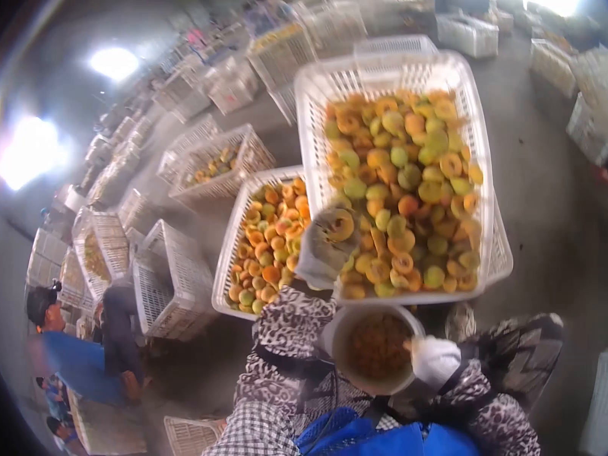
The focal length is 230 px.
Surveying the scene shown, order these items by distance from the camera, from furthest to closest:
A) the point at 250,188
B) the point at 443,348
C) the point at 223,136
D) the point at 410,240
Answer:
the point at 223,136
the point at 250,188
the point at 410,240
the point at 443,348

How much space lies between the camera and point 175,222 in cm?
172.5

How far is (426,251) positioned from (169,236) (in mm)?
1109

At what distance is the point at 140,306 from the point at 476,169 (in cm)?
139.0

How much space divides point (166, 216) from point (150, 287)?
0.770m

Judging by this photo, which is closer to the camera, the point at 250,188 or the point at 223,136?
the point at 250,188

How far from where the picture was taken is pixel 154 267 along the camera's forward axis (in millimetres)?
1192

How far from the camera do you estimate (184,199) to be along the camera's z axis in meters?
1.156

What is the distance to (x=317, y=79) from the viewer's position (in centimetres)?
43.3

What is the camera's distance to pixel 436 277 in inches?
15.95

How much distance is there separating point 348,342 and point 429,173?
23.60 inches

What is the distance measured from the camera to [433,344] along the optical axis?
0.339 meters

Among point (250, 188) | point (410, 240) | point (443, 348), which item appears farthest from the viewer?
point (250, 188)

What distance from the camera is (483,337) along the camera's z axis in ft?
1.196

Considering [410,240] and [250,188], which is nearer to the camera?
[410,240]

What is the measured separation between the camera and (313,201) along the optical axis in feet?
1.481

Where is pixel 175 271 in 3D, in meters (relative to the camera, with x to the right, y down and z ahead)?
(-0.557, 0.181, 0.882)

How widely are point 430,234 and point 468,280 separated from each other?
0.133m

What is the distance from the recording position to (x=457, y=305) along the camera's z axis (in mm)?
603

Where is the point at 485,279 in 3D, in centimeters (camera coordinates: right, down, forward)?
(37.2, 10.7, 36.4)

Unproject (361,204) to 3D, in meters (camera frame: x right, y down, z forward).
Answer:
(0.127, -0.052, 0.501)

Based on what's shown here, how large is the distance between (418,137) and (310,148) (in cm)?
23.7
